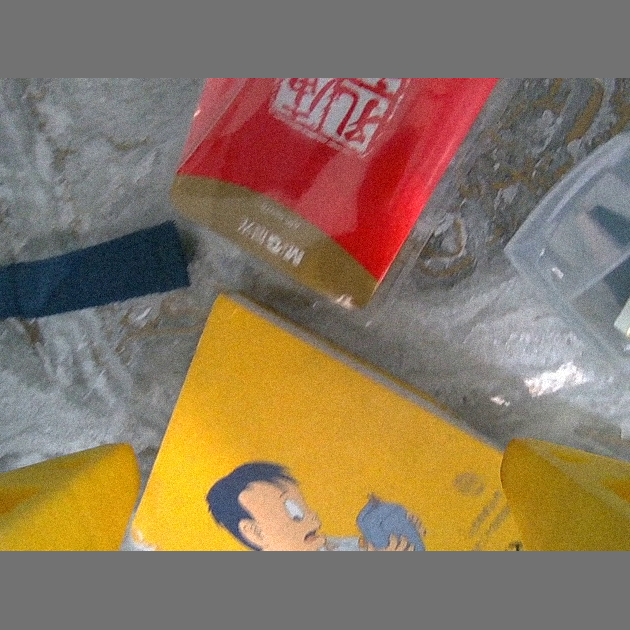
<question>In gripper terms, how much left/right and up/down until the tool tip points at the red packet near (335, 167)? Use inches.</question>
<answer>right 0.2 inches, then up 2.5 inches</answer>
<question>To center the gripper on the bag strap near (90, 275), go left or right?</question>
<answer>left</answer>
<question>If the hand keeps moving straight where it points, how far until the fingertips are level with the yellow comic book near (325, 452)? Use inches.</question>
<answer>1.4 inches</answer>
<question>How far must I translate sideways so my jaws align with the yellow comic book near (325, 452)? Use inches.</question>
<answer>right 0.1 inches</answer>
